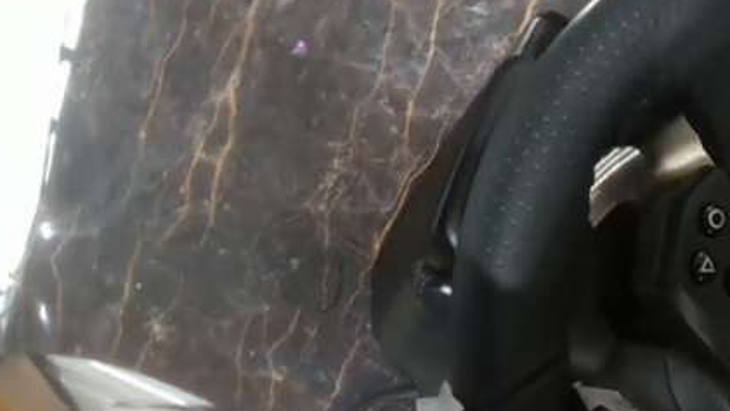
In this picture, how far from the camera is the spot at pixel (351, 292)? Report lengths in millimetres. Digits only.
470

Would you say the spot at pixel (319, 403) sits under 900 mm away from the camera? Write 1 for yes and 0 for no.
1

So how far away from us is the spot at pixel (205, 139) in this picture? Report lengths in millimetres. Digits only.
445

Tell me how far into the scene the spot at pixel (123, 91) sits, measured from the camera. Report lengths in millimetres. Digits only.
443

